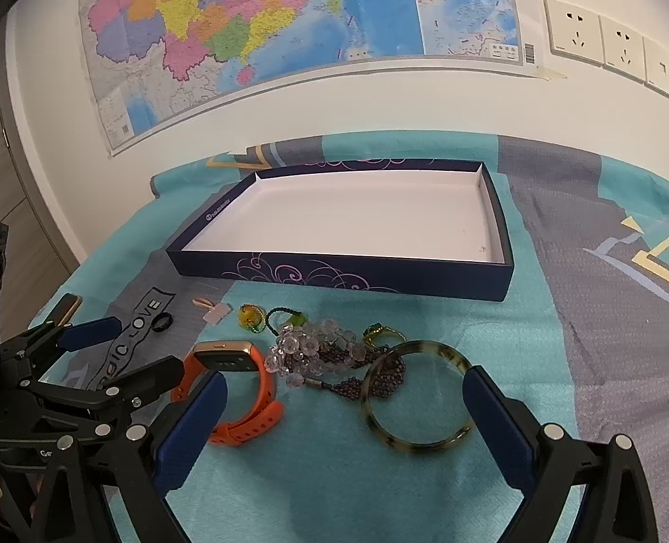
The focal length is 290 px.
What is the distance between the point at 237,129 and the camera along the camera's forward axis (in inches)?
17.82

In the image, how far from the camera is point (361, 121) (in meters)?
0.387

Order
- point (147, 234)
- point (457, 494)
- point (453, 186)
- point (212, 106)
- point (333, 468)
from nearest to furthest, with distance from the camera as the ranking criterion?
point (457, 494) < point (333, 468) < point (453, 186) < point (147, 234) < point (212, 106)

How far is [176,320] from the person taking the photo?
0.222 metres

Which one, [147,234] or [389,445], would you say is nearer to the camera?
[389,445]

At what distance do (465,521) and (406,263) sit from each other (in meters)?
0.147

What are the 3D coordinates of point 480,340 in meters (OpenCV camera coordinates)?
(0.086, 0.040, 0.153)

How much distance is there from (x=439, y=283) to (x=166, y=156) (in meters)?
0.628

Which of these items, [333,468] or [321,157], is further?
[321,157]

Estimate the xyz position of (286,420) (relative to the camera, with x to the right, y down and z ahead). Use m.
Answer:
(-0.026, 0.080, 0.140)

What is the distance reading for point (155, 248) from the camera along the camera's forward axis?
0.341m

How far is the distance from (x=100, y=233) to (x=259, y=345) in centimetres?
111.6

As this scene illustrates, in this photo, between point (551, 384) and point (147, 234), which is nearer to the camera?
point (551, 384)

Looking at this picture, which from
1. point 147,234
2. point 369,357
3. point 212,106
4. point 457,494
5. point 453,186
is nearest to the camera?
point 457,494

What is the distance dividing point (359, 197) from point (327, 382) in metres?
0.218

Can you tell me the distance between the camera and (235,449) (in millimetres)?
130

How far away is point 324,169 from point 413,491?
34.1cm

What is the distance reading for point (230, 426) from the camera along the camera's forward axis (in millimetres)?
125

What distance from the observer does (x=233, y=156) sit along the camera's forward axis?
18.51 inches

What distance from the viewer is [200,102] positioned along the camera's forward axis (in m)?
0.431

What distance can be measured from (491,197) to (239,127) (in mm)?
420

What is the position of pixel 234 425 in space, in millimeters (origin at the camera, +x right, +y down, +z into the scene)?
(-51, 77, 126)

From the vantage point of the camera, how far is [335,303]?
20.0 centimetres
